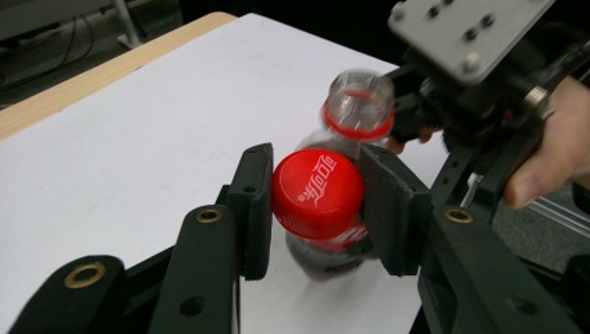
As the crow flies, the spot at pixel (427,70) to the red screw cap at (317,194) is 94 millimeters.
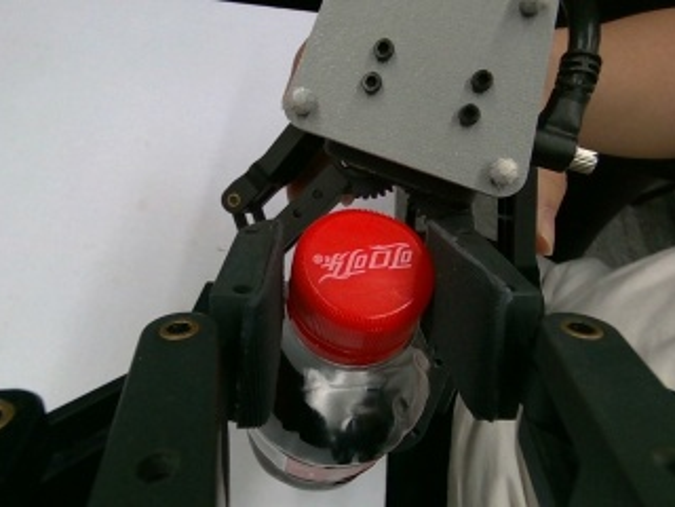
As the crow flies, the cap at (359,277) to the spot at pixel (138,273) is 246 millimeters.
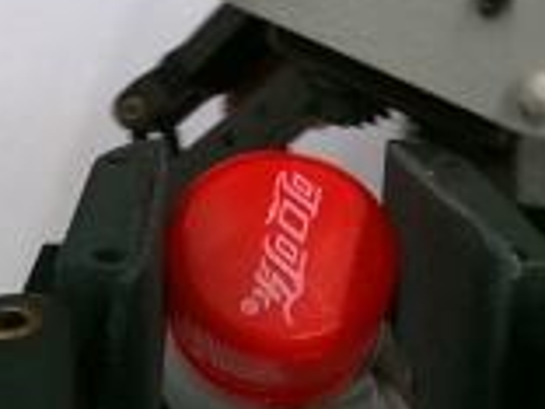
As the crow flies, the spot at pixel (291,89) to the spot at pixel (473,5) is 51 millimeters.
